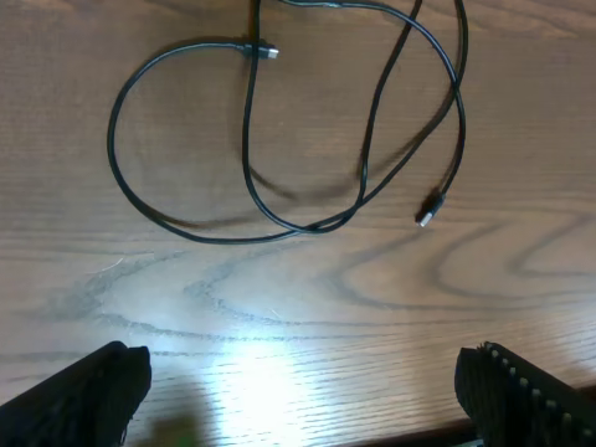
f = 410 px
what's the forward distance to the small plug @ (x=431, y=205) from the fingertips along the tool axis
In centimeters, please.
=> 27.1
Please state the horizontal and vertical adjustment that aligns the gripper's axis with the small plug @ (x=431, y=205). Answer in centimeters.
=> 11.6 to the right, 7.7 down
